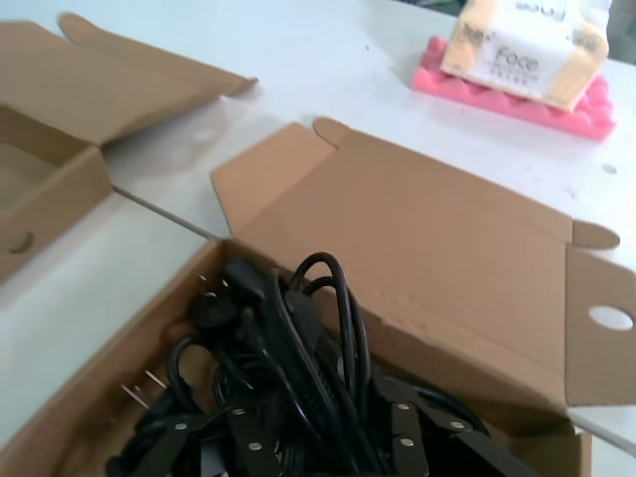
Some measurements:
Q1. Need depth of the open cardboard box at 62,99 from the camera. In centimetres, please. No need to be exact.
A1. About 37 centimetres

